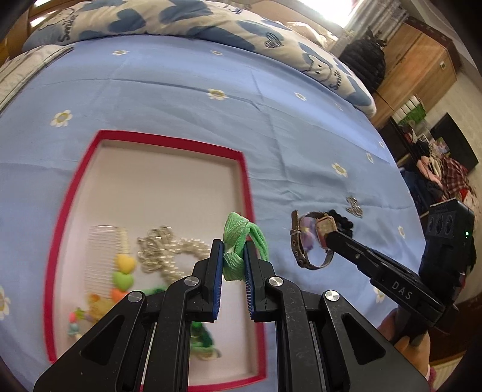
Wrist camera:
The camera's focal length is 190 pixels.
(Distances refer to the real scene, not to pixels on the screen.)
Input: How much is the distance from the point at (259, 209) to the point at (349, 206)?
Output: 23.1 cm.
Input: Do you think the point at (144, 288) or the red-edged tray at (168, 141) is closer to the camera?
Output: The point at (144, 288).
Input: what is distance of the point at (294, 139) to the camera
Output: 37.0 cm.
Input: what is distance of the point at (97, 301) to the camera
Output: 10.9 cm.
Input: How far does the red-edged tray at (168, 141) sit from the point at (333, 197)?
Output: 31.4 cm.
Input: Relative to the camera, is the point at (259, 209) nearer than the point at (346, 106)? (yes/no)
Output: Yes.
